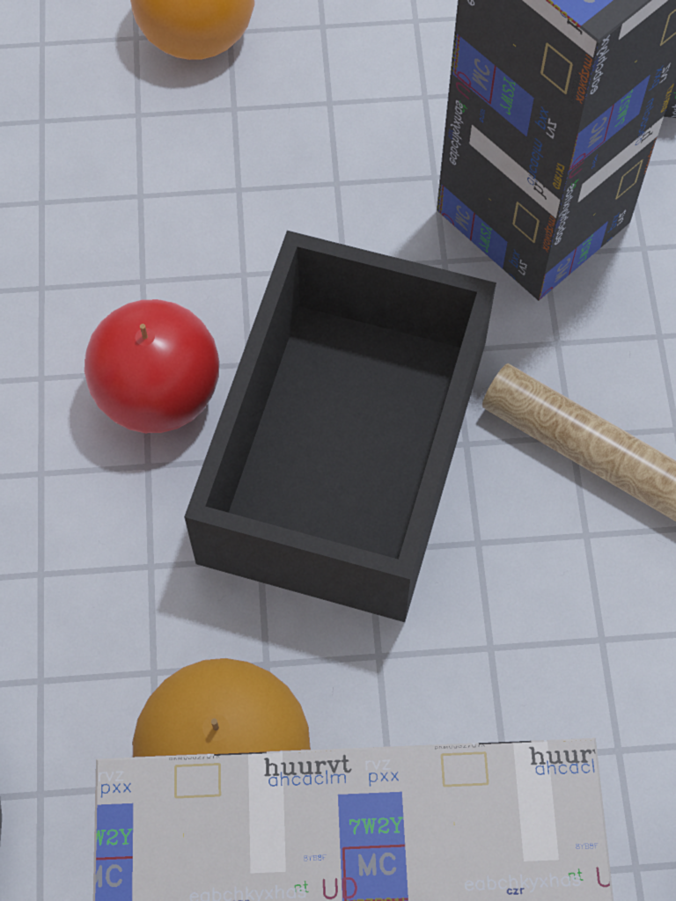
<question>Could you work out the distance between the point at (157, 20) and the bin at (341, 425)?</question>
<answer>24.0 cm.</answer>
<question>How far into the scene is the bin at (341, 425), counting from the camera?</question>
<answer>76.8 cm.</answer>
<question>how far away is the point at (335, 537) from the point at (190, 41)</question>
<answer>28.1 cm.</answer>
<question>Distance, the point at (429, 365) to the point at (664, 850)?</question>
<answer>25.7 cm.</answer>
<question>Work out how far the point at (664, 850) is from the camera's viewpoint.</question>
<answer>68.7 cm.</answer>
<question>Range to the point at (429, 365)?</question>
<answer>78.1 cm.</answer>
